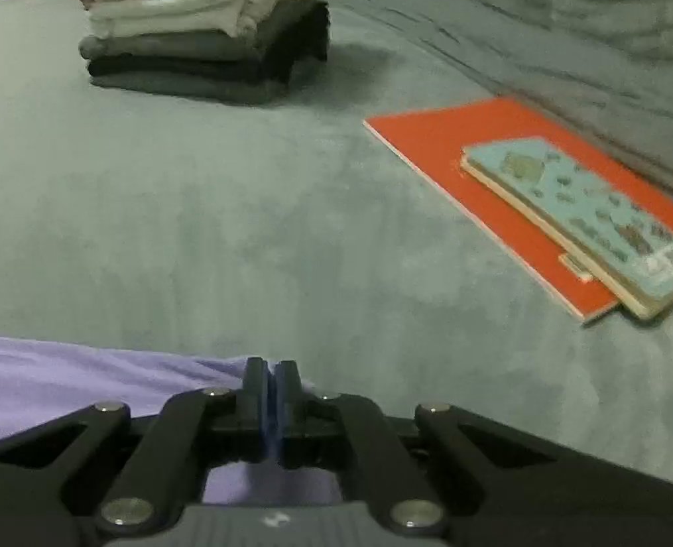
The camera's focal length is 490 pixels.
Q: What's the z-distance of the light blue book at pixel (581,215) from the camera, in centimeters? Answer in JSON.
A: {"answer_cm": 26}
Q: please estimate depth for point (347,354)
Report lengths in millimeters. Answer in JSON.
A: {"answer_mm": 191}
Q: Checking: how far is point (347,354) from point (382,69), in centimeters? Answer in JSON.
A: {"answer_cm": 38}
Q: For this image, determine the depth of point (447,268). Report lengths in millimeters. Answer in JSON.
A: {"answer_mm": 240}
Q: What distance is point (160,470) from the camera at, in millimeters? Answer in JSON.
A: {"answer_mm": 66}
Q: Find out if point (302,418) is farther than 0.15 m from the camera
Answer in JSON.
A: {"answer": false}
